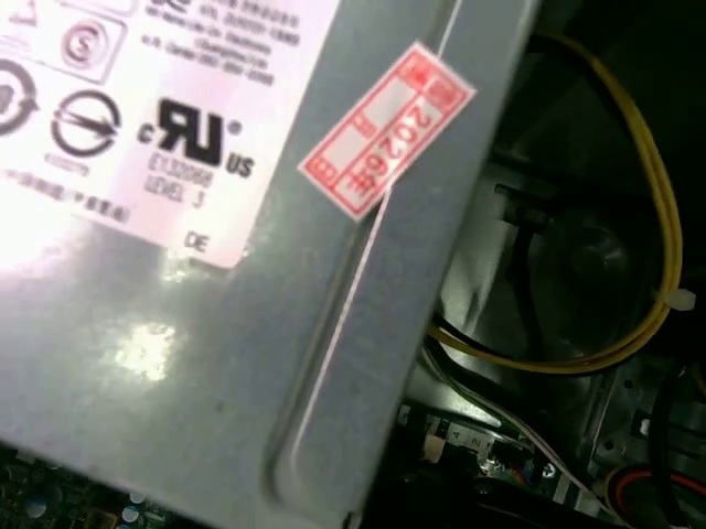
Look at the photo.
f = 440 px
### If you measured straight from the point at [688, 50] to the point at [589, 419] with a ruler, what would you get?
approximately 14.1 centimeters

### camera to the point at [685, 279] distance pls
approximately 16.5 centimeters

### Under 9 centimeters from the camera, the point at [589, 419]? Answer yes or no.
no

